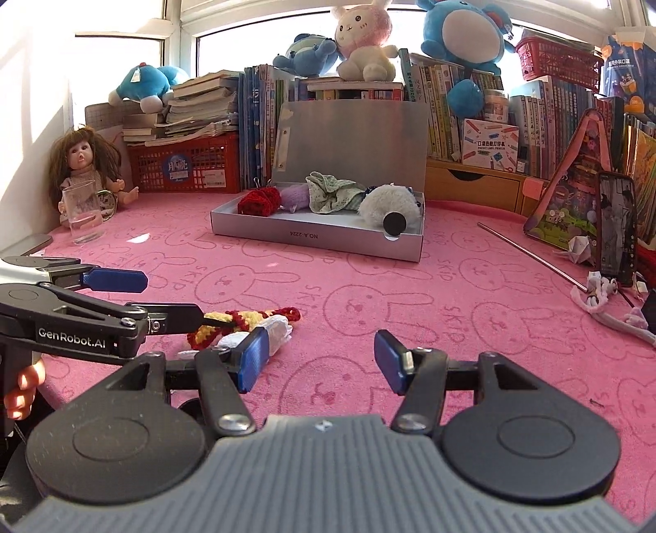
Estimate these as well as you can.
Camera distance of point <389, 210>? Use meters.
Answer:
About 0.434 meters.
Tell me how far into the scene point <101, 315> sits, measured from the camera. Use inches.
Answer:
About 4.5 inches.
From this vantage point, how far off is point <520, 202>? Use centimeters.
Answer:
About 51.5 centimeters.
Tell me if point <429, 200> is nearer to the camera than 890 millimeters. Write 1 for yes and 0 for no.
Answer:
1
